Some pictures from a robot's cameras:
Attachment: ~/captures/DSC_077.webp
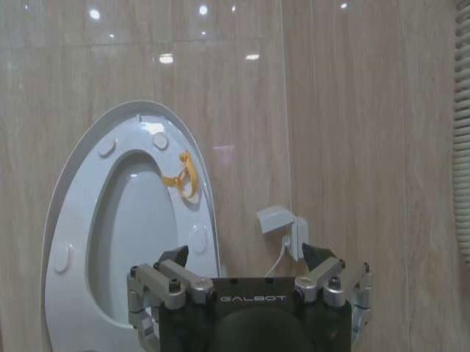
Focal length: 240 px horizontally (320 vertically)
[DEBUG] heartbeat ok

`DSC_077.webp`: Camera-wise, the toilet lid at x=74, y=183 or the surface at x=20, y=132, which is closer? toilet lid at x=74, y=183
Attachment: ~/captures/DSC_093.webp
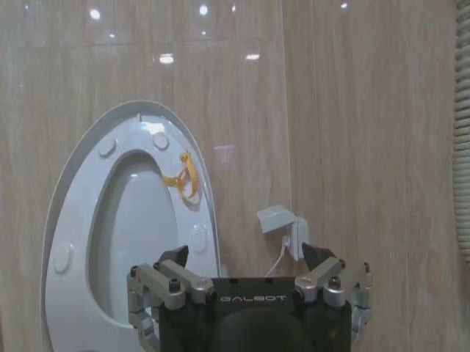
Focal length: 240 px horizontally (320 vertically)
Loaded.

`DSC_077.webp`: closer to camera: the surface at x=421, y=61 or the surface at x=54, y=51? surface at x=421, y=61
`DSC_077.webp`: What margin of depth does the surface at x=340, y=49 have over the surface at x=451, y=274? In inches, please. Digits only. 8.7
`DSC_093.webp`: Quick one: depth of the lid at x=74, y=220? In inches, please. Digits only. 20.7
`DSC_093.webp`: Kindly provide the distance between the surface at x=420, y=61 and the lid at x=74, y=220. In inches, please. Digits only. 26.4
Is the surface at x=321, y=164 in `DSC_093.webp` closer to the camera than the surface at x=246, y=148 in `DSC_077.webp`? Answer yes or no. yes
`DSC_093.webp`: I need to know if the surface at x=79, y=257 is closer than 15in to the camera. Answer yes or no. no
